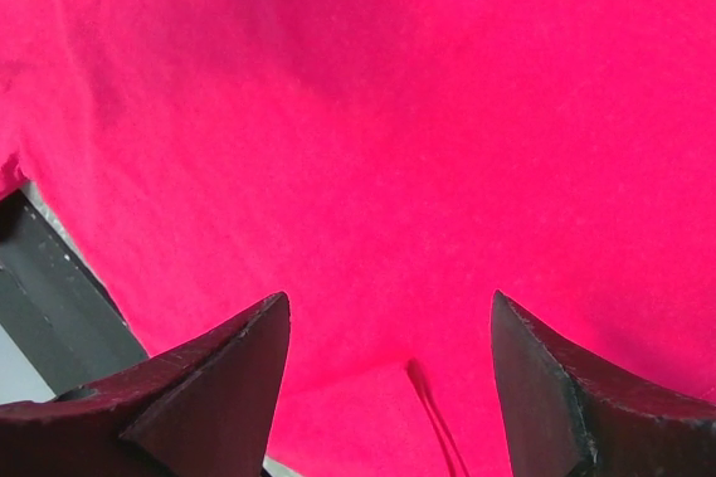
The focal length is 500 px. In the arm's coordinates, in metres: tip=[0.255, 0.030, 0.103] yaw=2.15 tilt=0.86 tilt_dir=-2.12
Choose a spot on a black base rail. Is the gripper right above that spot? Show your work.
Black base rail: at (43, 311)
Spot straight below the gripper: (484, 262)
Gap right in the picture ≈ -0.374 m
Gap up in the picture ≈ -0.067 m
Picture right, in the arm's axes = (cos(yaw), sin(yaw)) = (cos(2.15), sin(2.15)) = (-0.547, 0.837)
Picture up, in the arm's axes = (-sin(yaw), cos(yaw)) = (-0.837, -0.547)
Move = gap right * picture right + gap up * picture up = -0.374 * (-0.547, 0.837) + (-0.067) * (-0.837, -0.547) = (0.261, -0.276) m
Goal = tip + move = (0.255, 0.030) + (0.261, -0.276) = (0.516, -0.246) m
Distance to move = sqrt(0.261^2 + (-0.276)^2) = 0.380 m
Lined up (within 0.02 m)? 0.380 >= 0.02, so no
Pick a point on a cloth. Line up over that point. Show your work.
Cloth: at (434, 110)
Spot straight below the gripper: (484, 262)
Gap right in the picture ≈ -0.025 m
Gap up in the picture ≈ 0.071 m
Picture right, in the arm's axes = (cos(yaw), sin(yaw)) = (cos(2.15), sin(2.15)) = (-0.547, 0.837)
Picture up, in the arm's axes = (-sin(yaw), cos(yaw)) = (-0.837, -0.547)
Move = gap right * picture right + gap up * picture up = -0.025 * (-0.547, 0.837) + 0.071 * (-0.837, -0.547) = (-0.046, -0.060) m
Goal = tip + move = (0.255, 0.030) + (-0.046, -0.060) = (0.209, -0.030) m
Distance to move = sqrt((-0.046)^2 + (-0.060)^2) = 0.076 m
Lined up to begin with (within 0.02 m)? 0.076 >= 0.02, so no
